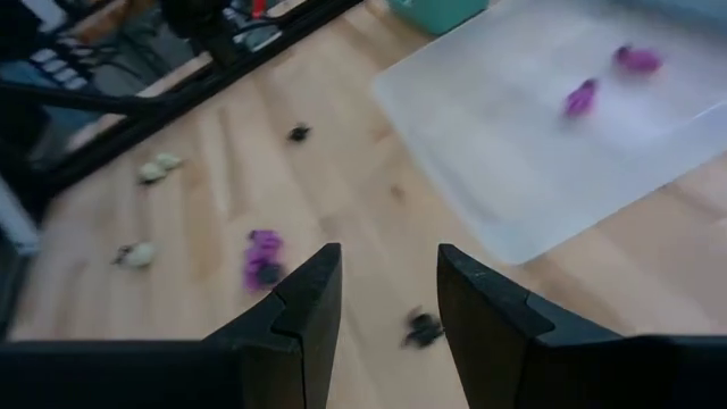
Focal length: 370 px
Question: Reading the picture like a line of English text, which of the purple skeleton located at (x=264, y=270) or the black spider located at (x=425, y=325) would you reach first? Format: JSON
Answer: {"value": "the purple skeleton"}

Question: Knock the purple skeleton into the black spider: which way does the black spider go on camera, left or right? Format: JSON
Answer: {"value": "right"}

